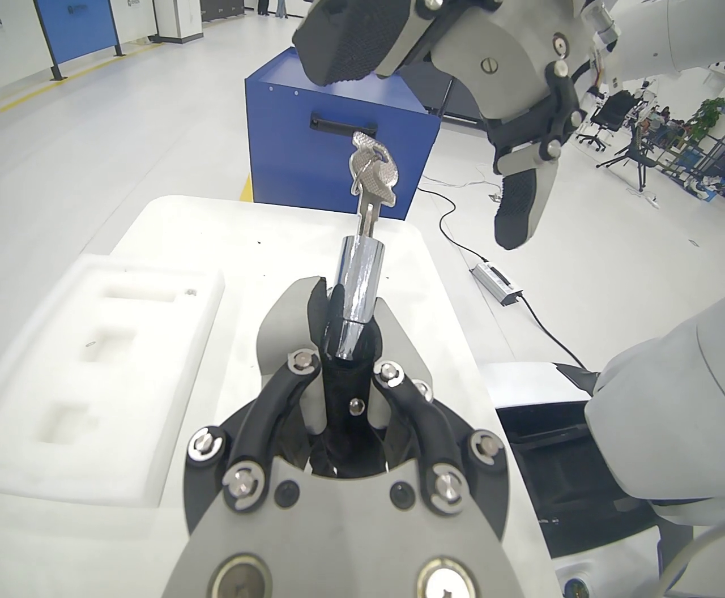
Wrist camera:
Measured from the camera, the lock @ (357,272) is 11.0 cm away.
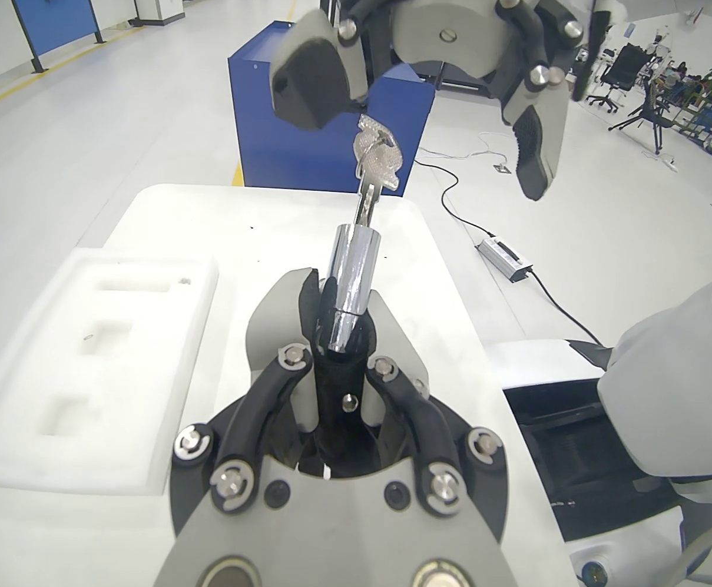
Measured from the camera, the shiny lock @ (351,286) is 10.8 cm away.
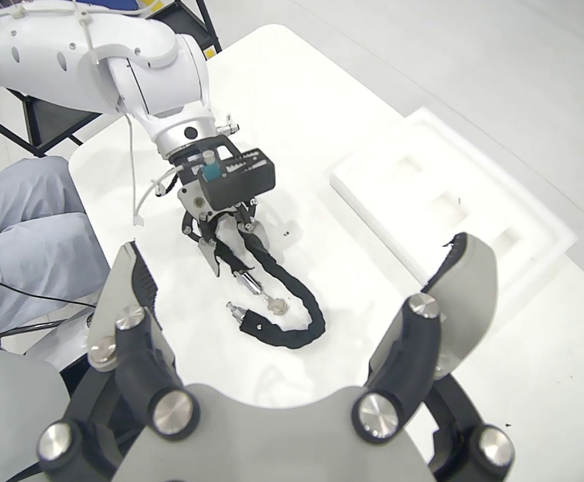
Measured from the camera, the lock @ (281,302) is 42.7 cm away.
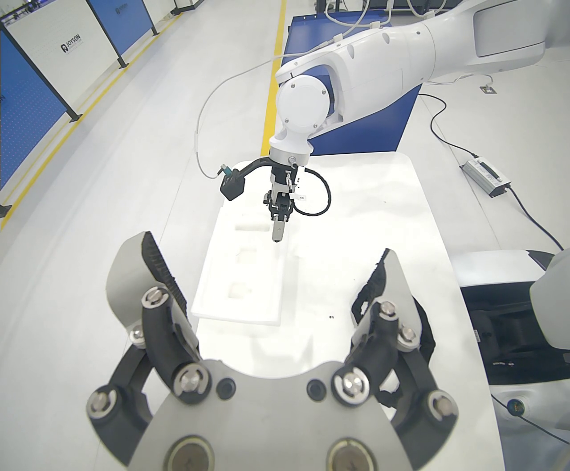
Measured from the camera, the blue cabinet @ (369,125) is 68.5 cm away.
